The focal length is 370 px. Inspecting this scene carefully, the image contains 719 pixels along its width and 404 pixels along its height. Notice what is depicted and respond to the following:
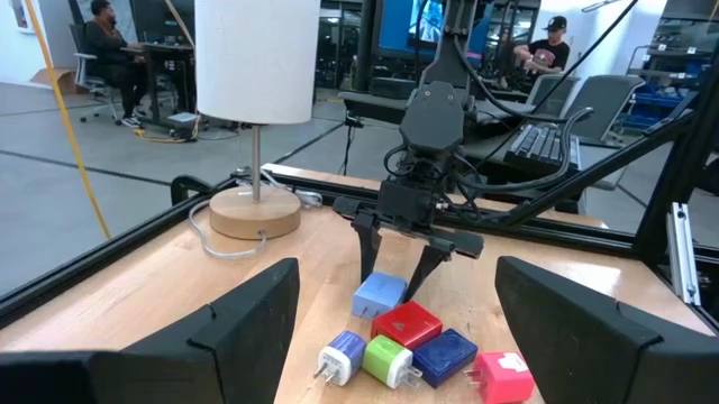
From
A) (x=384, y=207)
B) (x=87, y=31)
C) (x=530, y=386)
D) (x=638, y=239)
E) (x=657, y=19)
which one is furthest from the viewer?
(x=657, y=19)

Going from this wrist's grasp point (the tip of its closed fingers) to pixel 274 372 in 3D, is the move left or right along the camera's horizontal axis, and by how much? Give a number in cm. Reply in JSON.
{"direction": "left", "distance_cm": 3.1}

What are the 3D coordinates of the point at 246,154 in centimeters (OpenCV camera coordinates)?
(-121.5, -54.0, 381.1)

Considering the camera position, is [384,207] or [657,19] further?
[657,19]

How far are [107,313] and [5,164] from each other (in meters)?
3.747

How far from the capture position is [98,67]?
4090 mm

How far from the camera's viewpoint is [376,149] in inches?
145.27

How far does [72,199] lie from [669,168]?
318.7 centimetres

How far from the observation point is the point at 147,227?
1.642 ft

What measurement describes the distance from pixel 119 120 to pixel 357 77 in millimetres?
4533

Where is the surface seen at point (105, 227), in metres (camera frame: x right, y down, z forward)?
(-0.770, 0.064, 1.078)

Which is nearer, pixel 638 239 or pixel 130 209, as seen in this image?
pixel 638 239

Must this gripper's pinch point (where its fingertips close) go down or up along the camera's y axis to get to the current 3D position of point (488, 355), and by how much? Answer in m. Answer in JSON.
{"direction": "down", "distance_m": 0.111}

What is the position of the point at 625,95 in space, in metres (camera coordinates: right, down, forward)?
(1.064, -0.445, 1.458)

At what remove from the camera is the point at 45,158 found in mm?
3182

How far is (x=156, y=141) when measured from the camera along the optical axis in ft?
13.069

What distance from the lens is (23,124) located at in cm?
409.3

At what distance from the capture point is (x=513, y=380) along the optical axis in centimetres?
29.7

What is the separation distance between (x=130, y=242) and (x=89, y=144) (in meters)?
4.107

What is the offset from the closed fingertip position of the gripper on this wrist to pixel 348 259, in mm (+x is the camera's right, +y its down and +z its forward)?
(-29, 55, 393)

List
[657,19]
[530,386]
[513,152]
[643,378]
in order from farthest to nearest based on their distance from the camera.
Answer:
[657,19], [513,152], [530,386], [643,378]

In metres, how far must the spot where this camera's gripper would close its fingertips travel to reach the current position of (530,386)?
0.268

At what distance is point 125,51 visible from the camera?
13.228ft

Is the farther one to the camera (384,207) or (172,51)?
(172,51)

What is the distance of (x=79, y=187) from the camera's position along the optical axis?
8.839 ft

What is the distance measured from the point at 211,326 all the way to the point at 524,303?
0.072 meters

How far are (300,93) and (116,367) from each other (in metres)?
0.481
